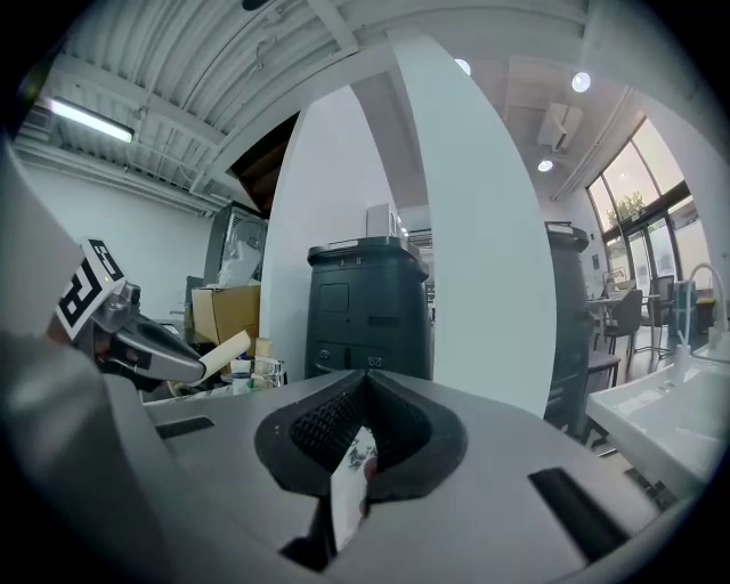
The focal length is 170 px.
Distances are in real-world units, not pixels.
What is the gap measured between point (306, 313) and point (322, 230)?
60.5 cm

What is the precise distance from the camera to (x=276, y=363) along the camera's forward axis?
13.44 inches

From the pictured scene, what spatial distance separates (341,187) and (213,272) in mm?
1457

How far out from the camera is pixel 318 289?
0.787 metres

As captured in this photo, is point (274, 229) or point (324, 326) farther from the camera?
point (274, 229)

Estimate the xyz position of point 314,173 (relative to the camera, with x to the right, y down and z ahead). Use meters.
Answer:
(-0.385, -0.844, 1.117)

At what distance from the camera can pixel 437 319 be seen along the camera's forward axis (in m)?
0.276

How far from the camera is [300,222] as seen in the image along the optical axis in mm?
1014

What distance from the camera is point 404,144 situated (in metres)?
3.335

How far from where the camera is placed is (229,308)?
2.377 ft

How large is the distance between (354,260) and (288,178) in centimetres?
71.4

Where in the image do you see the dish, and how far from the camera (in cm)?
(228, 347), 17.5 cm

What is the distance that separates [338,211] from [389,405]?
5.048ft

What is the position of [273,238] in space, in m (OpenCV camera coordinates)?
(-0.505, -0.265, 0.854)

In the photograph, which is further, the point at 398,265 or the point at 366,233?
the point at 366,233

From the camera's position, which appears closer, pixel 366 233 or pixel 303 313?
pixel 303 313

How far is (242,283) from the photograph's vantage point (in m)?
1.447

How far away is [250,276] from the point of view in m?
1.530
